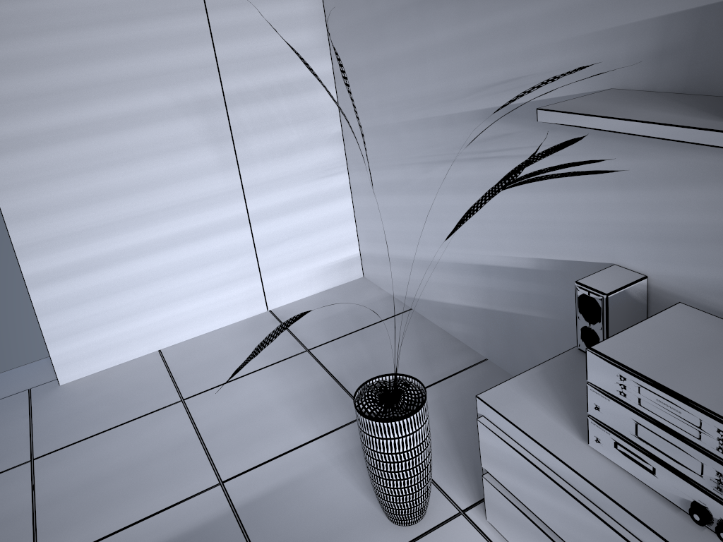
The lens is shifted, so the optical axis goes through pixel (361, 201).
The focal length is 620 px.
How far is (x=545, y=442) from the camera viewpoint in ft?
5.08

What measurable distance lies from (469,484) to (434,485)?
113mm

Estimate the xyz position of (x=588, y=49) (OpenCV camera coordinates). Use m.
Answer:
(0.65, -0.44, 1.78)

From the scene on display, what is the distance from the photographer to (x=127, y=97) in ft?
9.31

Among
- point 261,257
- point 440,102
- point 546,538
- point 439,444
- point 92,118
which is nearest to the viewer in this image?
point 546,538

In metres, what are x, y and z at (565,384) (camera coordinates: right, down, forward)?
(0.57, 0.52, 1.75)

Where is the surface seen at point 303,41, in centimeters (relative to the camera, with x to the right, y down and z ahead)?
(-30, -82, 318)

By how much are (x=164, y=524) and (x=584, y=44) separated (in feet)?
6.60

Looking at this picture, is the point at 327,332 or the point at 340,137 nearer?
the point at 327,332

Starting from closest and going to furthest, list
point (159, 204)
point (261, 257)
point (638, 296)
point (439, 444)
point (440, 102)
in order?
point (638, 296) < point (439, 444) < point (440, 102) < point (159, 204) < point (261, 257)

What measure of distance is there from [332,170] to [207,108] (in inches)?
30.2

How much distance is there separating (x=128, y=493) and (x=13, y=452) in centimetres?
67

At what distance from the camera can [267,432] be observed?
244 cm

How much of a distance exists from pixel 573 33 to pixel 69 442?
245 cm

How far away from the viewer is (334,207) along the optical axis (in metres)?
3.47

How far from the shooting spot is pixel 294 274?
136 inches

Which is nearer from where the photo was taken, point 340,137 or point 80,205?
point 80,205

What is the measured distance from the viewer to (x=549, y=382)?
1.77m

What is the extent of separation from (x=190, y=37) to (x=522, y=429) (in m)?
2.24

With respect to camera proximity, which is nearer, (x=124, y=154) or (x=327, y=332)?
(x=124, y=154)

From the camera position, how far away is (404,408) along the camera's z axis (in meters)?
1.81

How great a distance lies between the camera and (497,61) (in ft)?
7.01

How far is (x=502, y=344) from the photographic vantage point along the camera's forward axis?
2573 millimetres
